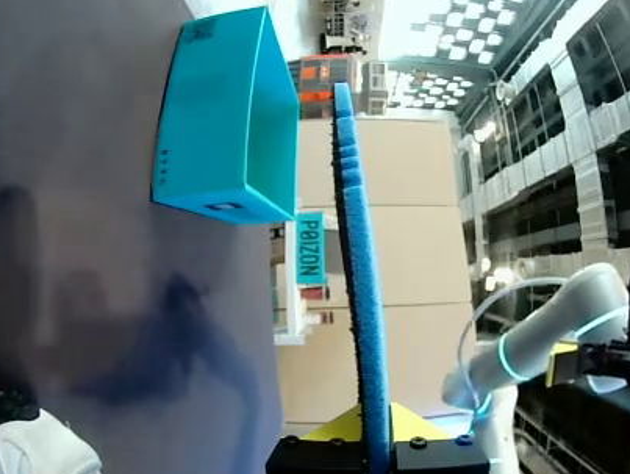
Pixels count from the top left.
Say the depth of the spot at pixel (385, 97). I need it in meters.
4.014 m
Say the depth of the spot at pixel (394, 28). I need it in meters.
5.890 m
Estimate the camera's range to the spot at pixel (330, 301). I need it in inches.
89.8 in
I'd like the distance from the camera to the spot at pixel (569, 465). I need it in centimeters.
323.2 cm
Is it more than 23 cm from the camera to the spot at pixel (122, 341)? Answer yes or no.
Yes
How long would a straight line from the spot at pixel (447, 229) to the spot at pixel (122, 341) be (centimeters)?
243.6 cm
